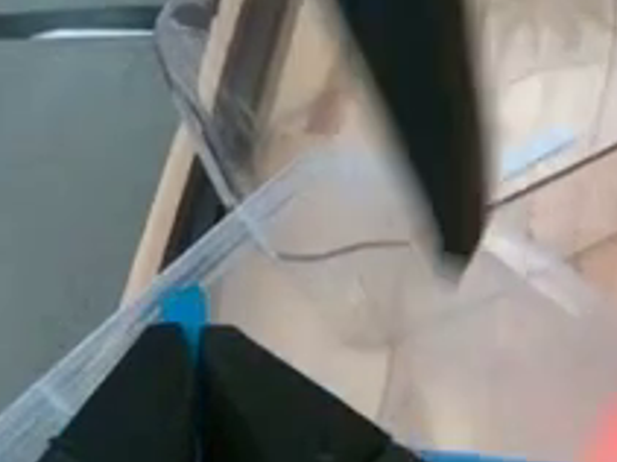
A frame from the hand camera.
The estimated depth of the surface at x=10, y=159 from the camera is 173.3cm.
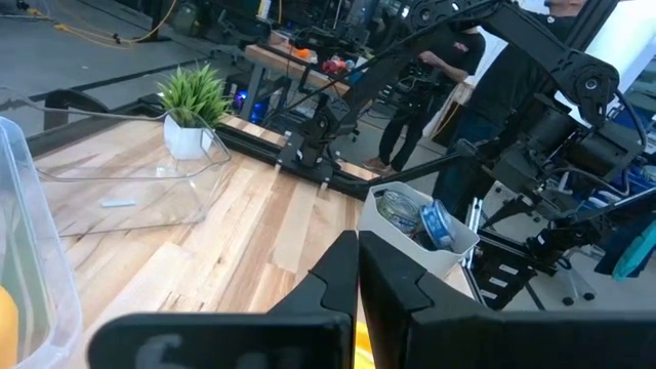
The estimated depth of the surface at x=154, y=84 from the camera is 292.7cm.
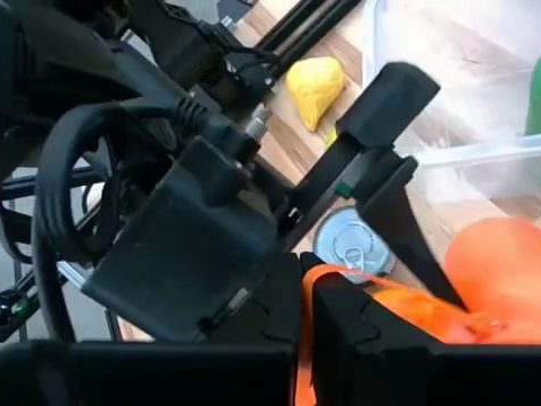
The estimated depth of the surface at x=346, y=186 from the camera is 15.0cm.
